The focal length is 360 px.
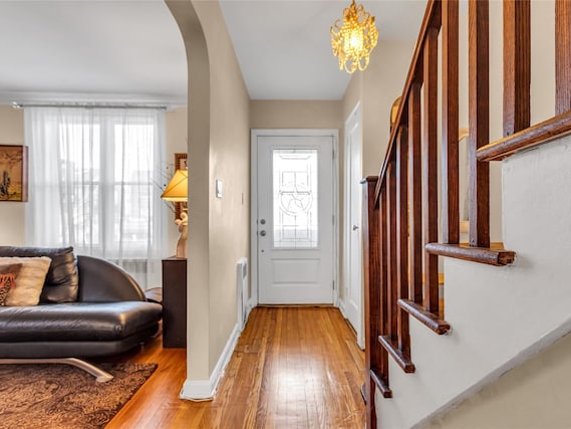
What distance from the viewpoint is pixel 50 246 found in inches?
176

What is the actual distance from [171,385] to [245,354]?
2.23ft

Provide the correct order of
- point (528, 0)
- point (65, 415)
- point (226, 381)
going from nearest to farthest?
1. point (528, 0)
2. point (65, 415)
3. point (226, 381)

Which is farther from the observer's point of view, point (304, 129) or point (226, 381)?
point (304, 129)

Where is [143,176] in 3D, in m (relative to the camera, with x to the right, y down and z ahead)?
(-1.79, -0.48, 4.52)

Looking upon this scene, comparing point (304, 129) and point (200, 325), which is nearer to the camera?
point (200, 325)

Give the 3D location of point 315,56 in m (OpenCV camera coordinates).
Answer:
(0.28, -1.45, 3.31)

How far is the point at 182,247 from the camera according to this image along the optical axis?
312 cm

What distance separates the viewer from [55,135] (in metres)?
4.48

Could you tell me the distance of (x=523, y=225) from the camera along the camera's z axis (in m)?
0.61

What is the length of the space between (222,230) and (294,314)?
1.86 metres

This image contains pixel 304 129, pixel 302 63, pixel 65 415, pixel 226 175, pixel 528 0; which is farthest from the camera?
pixel 304 129

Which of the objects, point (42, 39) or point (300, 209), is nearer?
point (42, 39)

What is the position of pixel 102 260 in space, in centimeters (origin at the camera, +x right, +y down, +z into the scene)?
(-165, 42, 326)

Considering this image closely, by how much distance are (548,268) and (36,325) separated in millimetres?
2940

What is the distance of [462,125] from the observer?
2.68m

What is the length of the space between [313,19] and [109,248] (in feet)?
11.5

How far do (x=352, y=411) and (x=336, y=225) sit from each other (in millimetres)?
2664

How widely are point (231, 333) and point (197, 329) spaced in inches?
35.5

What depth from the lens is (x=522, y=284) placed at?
60 centimetres

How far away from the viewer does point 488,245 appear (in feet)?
2.39

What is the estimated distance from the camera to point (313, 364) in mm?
2632

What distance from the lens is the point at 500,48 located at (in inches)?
99.0
